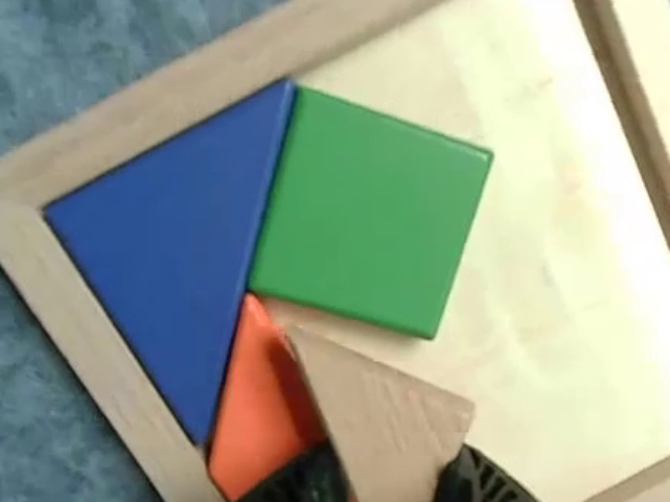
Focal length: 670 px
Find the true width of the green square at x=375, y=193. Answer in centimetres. 3.4 centimetres.
